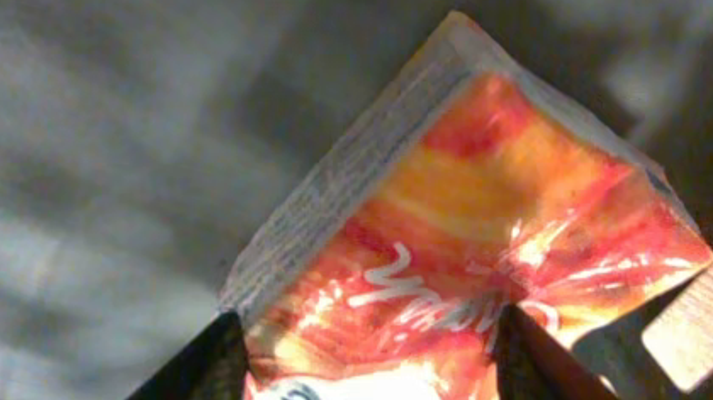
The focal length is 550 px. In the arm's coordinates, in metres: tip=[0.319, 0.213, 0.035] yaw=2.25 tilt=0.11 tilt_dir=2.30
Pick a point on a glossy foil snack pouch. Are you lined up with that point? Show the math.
Glossy foil snack pouch: pixel (477, 207)
Spot straight below the gripper: (369, 338)
Offset right in the image ≈ 0.015 m
Offset up in the image ≈ 0.029 m
Image right, in the arm's axes = (cos(yaw), sin(yaw)) = (cos(2.25), sin(2.25)) = (-0.628, 0.778)
Image up, in the arm's axes = (-sin(yaw), cos(yaw)) = (-0.778, -0.628)
Move = offset right * image right + offset up * image up = 0.015 * (-0.628, 0.778) + 0.029 * (-0.778, -0.628) = (-0.032, -0.007) m
Target = tip + move = (0.319, 0.213) + (-0.032, -0.007) = (0.287, 0.206) m
Distance to move = sqrt((-0.032)^2 + (-0.007)^2) = 0.033 m
Lined up (within 0.02 m)? 0.033 >= 0.02, so no
